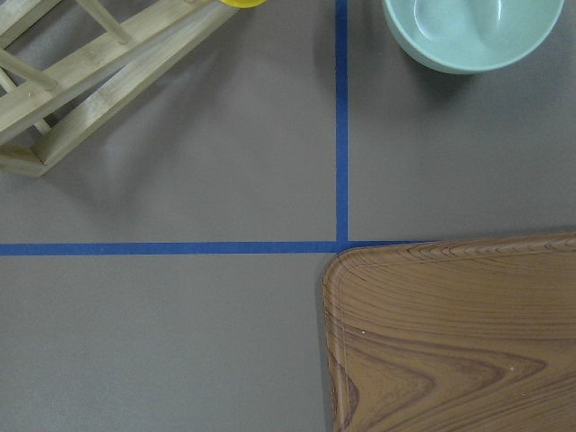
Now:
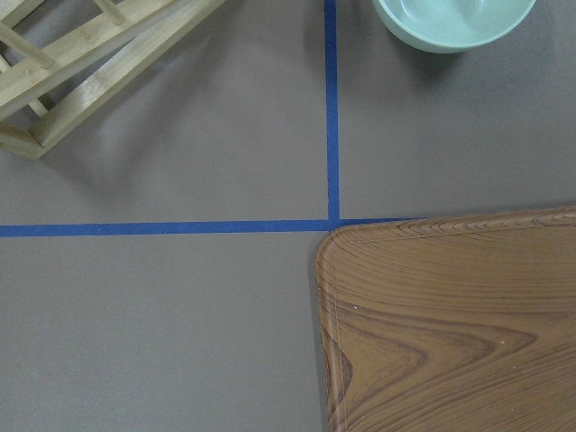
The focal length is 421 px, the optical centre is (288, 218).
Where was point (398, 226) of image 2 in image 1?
[408, 250]
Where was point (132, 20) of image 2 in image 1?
[138, 39]
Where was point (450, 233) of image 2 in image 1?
[461, 257]
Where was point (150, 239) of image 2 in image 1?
[155, 259]
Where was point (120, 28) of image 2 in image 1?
[126, 48]
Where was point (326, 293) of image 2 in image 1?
[333, 317]
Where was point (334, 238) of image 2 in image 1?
[342, 261]
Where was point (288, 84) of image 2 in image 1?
[297, 102]
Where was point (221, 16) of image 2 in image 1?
[229, 31]
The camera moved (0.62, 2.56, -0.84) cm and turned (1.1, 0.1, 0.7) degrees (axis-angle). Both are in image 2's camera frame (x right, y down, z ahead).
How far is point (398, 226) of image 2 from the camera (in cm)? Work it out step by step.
In image 1: (408, 250)
Lens distortion: small
Without the rotation = (408, 250) rotated by (-1.1, -0.1, -0.7) degrees = (408, 257)
Parallax in y = 257 - 226 = 31 px
Pixels from centre = 257 - 218 = 39 px
Depth = (focal length × move down - pixels from centre × move ahead) / parallax = (421 × 2.56 - 39 × (-0.84)) / 31 = (1077.76 - (-32.76)) / 31 = 1110.52 / 31 = 35.8 cm
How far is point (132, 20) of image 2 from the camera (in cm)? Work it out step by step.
In image 1: (138, 39)
Lens distortion: small
Without the rotation = (138, 39) rotated by (-1.1, -0.1, -0.7) degrees = (136, 50)
Parallax in y = 50 - 20 = 30 px
Pixels from centre = 50 - 218 = -168 px
Depth = (focal length × move down - pixels from centre × move ahead) / parallax = (421 × 2.56 - (-168) × (-0.84)) / 30 = (1077.76 - 141.12) / 30 = 936.64 / 30 = 31.2 cm
